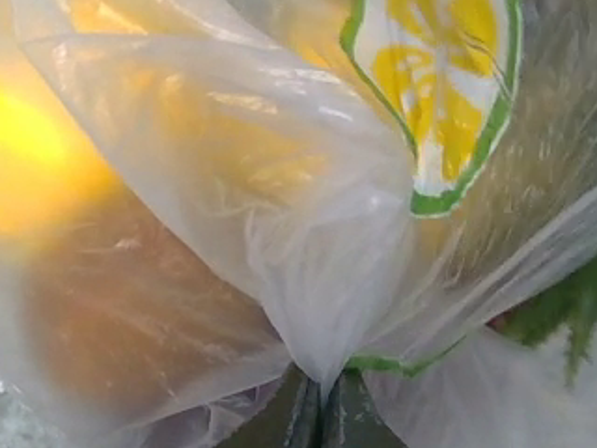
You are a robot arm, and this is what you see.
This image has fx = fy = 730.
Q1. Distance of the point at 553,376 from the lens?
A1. 25.7cm

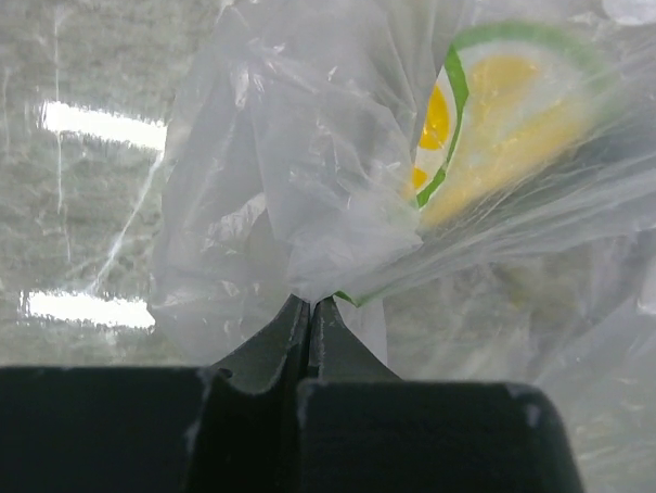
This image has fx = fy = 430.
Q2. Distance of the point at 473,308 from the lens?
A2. 27.5cm

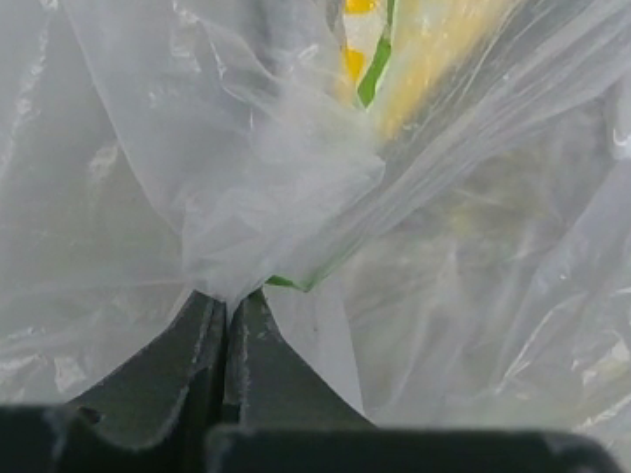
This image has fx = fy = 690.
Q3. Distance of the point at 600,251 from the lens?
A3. 32.9cm

